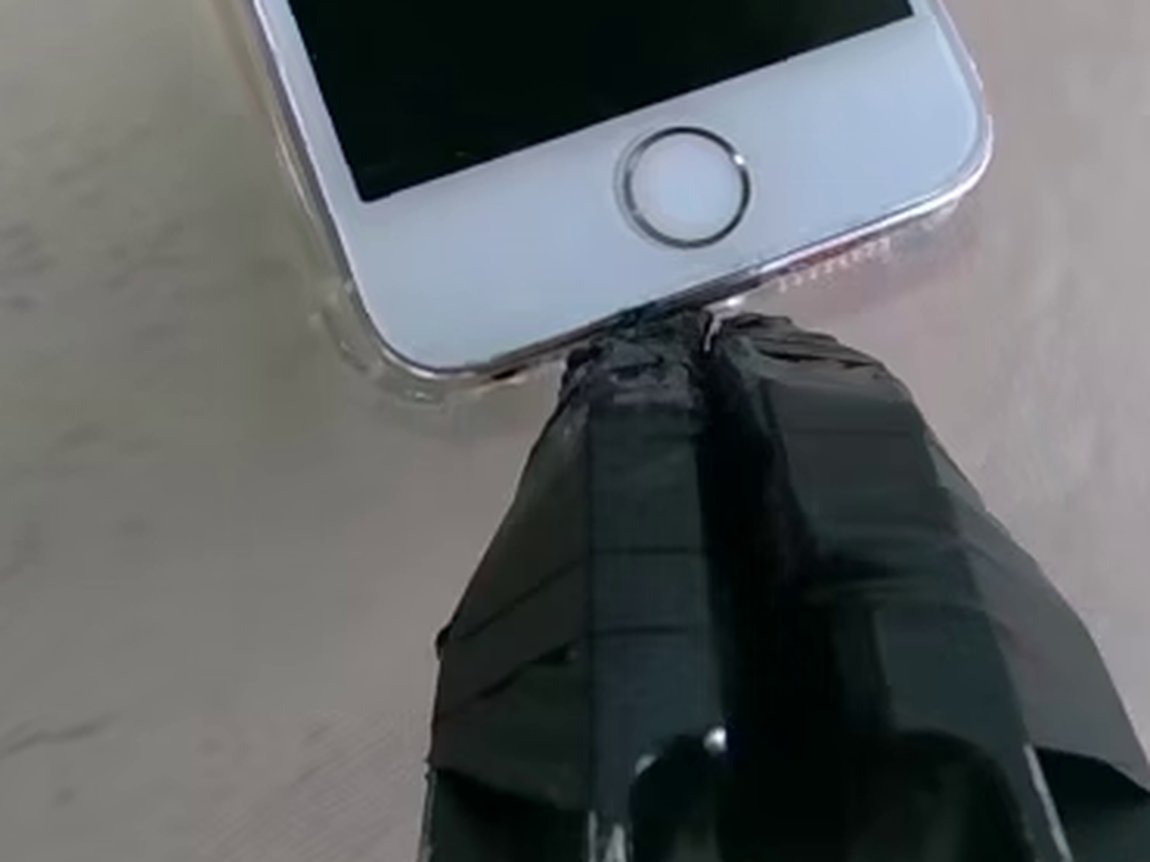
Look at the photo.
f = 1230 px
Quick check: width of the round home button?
Around 1.1 cm
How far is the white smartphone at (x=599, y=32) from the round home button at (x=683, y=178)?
Around 1.5 cm
